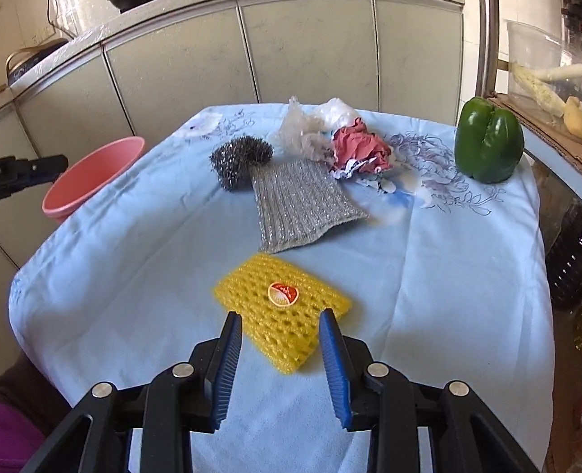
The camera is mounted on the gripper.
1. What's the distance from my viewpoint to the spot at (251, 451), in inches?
approximately 4.4 in
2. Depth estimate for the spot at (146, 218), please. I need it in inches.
approximately 10.4 in
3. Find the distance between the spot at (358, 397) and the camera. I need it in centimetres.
approximately 6.9 cm
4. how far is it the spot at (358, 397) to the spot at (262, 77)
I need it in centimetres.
approximately 81.3 cm
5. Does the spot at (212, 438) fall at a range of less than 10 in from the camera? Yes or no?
yes
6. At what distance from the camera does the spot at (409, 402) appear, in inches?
approximately 2.4 in
